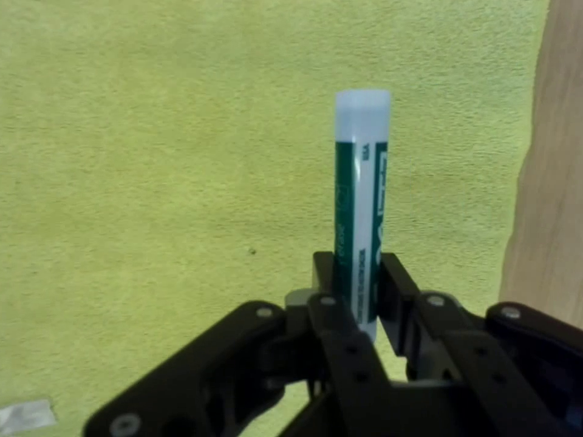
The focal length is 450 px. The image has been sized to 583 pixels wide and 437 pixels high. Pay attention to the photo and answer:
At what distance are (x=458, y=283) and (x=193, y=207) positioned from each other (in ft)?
0.546

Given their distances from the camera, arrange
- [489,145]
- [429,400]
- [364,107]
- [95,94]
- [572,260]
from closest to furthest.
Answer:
[429,400] → [364,107] → [95,94] → [489,145] → [572,260]

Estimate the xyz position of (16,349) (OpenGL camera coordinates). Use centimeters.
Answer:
(-16.5, -7.9, -26.2)

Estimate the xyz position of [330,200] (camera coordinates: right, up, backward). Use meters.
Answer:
(0.022, 0.010, -0.257)

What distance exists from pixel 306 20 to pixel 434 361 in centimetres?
19.0

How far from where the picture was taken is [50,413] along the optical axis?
27.3 centimetres

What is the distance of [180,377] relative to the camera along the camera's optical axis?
9.4 cm

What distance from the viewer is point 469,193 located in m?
0.265

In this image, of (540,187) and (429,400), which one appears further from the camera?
(540,187)

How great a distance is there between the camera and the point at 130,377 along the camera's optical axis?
26.9cm

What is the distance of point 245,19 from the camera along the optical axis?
0.768ft

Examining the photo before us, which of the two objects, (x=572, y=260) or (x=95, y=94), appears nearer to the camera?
(x=95, y=94)

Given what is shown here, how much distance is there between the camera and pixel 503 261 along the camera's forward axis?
10.98 inches

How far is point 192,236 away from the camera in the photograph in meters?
0.257

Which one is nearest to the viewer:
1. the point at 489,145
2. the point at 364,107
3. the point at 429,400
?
the point at 429,400

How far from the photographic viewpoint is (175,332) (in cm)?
26.8

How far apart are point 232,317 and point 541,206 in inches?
9.02

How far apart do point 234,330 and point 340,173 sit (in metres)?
0.065

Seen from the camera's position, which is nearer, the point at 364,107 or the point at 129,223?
the point at 364,107

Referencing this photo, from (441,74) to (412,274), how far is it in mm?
116

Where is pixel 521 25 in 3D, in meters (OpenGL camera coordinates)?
(0.125, 0.105, -0.248)

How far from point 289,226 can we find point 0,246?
165 mm

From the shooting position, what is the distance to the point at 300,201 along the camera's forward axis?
25.7 cm
